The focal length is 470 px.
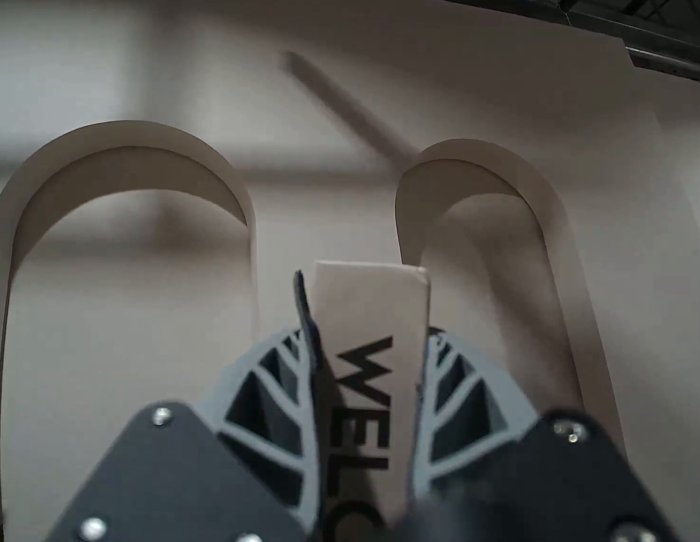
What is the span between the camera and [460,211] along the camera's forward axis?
77.15 inches

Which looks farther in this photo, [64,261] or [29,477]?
[64,261]

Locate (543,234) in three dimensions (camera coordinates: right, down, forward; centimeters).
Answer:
(86.7, -14.6, 203.0)

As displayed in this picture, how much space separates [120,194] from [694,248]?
8.213ft

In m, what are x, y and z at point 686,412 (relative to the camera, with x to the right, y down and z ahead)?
(1.356, 0.603, 1.752)

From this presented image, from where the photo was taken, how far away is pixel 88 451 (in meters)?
1.372

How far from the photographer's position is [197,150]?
5.243ft

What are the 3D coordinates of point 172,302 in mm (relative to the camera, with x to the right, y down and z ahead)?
(-590, 114, 1547)

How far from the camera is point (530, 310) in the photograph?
6.290 feet

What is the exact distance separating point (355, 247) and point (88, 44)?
3.948ft

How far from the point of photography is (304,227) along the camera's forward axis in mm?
1538

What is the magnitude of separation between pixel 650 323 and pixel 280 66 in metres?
1.823

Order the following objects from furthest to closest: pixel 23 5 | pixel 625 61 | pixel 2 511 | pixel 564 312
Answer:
pixel 625 61 → pixel 564 312 → pixel 23 5 → pixel 2 511

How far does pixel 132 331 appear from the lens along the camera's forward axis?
1493 millimetres

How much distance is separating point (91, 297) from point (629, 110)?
256.7 cm

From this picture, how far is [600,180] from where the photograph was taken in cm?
198.0

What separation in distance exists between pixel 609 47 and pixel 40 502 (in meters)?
3.230

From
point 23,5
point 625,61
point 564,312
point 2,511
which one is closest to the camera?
point 2,511

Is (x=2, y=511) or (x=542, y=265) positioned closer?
(x=2, y=511)

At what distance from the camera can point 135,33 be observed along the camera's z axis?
1.556m

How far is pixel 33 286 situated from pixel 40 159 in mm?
410

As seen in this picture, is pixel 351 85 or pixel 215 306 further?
pixel 351 85

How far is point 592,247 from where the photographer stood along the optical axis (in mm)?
1853
